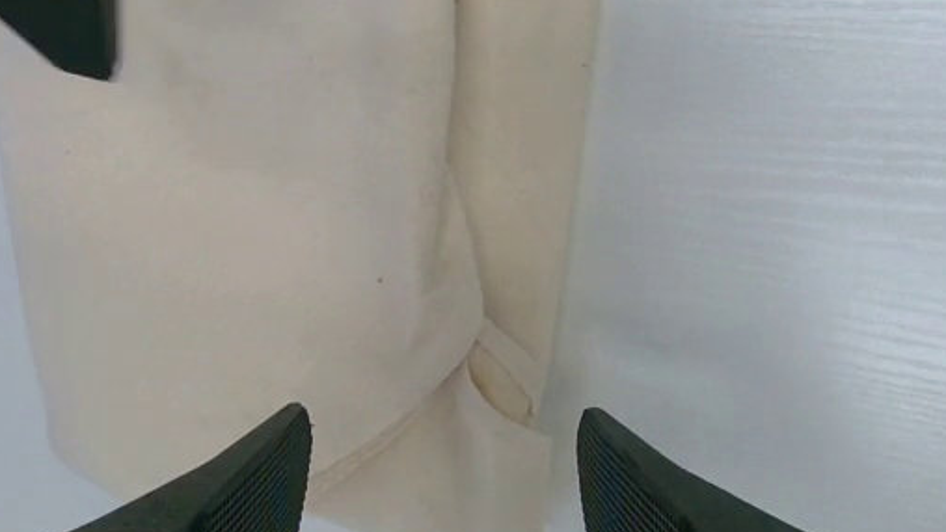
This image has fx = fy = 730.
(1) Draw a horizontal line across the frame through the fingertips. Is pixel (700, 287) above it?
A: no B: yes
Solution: B: yes
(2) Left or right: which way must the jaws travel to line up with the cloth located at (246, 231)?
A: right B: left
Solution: B: left
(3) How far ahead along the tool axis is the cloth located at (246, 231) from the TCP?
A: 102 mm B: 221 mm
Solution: A: 102 mm
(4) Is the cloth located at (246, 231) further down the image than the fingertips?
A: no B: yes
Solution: A: no
